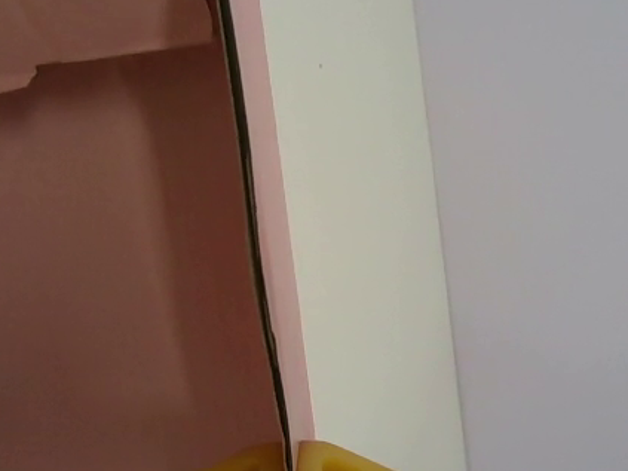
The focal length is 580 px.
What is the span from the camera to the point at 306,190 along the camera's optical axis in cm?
32.3

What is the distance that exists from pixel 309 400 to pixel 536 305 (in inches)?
12.33

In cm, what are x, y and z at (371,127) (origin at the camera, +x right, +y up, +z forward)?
(4.1, 7.7, 42.1)

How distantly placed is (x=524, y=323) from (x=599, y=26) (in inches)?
10.34

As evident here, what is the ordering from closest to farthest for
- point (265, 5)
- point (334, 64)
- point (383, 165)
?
point (265, 5) → point (334, 64) → point (383, 165)

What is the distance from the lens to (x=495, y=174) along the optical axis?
0.530 metres

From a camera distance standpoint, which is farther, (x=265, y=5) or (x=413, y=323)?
(x=413, y=323)

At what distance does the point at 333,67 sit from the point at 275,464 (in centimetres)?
31.4

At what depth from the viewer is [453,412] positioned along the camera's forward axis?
584mm

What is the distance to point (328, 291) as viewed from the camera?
0.342m

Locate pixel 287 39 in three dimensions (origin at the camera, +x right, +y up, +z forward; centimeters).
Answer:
(-1.5, 10.5, 31.3)

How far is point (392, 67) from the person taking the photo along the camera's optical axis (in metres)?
0.468

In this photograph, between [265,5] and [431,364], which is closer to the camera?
[265,5]

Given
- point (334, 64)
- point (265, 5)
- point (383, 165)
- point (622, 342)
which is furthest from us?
point (622, 342)

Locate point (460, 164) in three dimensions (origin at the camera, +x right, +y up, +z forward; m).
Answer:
(0.135, 0.065, 0.542)

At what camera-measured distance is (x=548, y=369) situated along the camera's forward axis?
554 millimetres

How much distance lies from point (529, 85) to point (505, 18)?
0.192ft

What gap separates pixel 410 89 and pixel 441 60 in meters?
0.048

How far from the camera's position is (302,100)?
12.72 inches

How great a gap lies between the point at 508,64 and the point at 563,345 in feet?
0.846

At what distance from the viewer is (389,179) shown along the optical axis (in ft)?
1.471

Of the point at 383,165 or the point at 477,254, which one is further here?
the point at 477,254

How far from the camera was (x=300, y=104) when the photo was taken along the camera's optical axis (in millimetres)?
321
